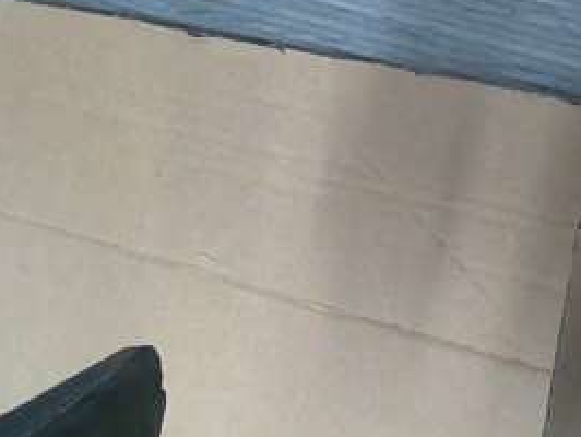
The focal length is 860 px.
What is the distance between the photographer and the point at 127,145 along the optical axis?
0.752 feet

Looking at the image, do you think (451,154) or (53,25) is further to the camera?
(53,25)

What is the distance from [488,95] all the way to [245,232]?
0.235 feet

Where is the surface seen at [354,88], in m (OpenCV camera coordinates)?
(0.015, -0.029, 0.192)

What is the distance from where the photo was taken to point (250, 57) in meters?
0.205

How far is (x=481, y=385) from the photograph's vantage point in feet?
0.630

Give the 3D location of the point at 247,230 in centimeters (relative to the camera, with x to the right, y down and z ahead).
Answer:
(-1.0, 0.3, 21.6)

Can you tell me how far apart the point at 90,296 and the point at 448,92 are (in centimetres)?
12.1

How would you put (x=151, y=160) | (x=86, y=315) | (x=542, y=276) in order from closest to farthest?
1. (x=542, y=276)
2. (x=151, y=160)
3. (x=86, y=315)

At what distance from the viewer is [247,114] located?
0.208 metres

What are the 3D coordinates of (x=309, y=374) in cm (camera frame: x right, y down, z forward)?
(0.5, 3.9, 21.6)

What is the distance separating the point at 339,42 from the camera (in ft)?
0.630

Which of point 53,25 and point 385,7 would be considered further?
point 53,25

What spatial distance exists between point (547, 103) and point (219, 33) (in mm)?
80

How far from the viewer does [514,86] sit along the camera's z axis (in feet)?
0.570

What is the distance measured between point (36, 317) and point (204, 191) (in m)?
0.076

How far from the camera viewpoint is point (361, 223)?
19.9 centimetres

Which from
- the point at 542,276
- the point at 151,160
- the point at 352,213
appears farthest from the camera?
the point at 151,160

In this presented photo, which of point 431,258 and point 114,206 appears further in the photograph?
point 114,206

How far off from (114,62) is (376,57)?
0.073 meters

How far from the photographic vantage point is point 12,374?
273 mm

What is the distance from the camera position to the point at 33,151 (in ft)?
0.809
